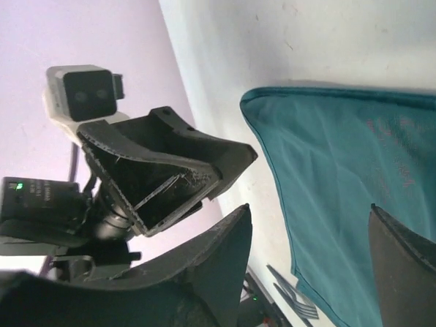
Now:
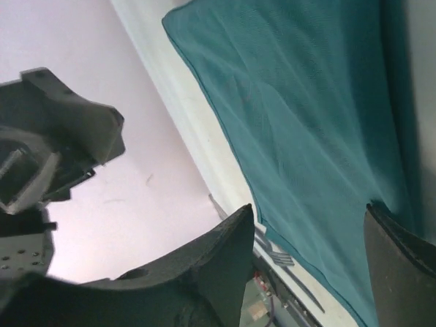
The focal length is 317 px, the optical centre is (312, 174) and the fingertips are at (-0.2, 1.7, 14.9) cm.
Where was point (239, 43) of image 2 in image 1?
[333, 137]
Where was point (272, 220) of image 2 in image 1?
[308, 274]
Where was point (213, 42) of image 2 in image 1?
[303, 129]
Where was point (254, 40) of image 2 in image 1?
[352, 139]
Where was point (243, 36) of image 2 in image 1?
[341, 135]
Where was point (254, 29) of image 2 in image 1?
[356, 132]
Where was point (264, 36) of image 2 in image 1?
[364, 139]
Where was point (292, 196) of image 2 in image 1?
[346, 259]
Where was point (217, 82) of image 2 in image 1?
[290, 154]
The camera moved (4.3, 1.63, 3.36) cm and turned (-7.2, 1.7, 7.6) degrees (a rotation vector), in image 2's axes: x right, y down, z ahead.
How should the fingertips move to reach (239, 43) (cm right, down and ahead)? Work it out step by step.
Match in image 1: (333, 137)
Lens distortion: small
Without the rotation = (333, 137) rotated by (7.2, -1.7, -7.6) degrees = (316, 94)
Shift in x = 316 - 239 = 77 px
Pixels from centre = 316 - 312 = 4 px
Depth = (focal length * move right - pixels from centre * move ahead) / shift = (317 * 4.3 - 4 * 3.36) / 77 = (1363.1 - 13.44) / 77 = 1349.66 / 77 = 17.5 cm
Right of the camera = (x - centre x) * depth / focal length = (239 - 312) * 17.5 / 317 = -4.0 cm
Down from the camera = (y - centre y) * depth / focal length = (43 - 174) * 17.5 / 317 = -7.2 cm
From the fingertips = (right, down, depth) - fingertips = (-4.0, -7.2, 17.5) - (-0.2, 1.7, 14.9) = (-3.8, -8.9, 2.6) cm
Is that point where the fingertips would close? no
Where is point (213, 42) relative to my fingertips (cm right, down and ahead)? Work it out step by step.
Match in image 1: (303, 129)
Lens distortion: small
Without the rotation = (303, 129) rotated by (7.2, -1.7, -7.6) degrees = (285, 90)
Shift in x = 285 - 213 = 72 px
Pixels from centre = 285 - 312 = -27 px
Depth = (focal length * move right - pixels from centre * move ahead) / shift = (317 * 4.3 - (-27) * 3.36) / 72 = (1363.1 - (-90.72)) / 72 = 1453.82 / 72 = 20.2 cm
Right of the camera = (x - centre x) * depth / focal length = (213 - 312) * 20.2 / 317 = -6.3 cm
Down from the camera = (y - centre y) * depth / focal length = (42 - 174) * 20.2 / 317 = -8.4 cm
From the fingertips = (right, down, depth) - fingertips = (-6.3, -8.4, 20.2) - (-0.2, 1.7, 14.9) = (-6.1, -10.1, 5.3) cm
Is that point where the fingertips would close? no
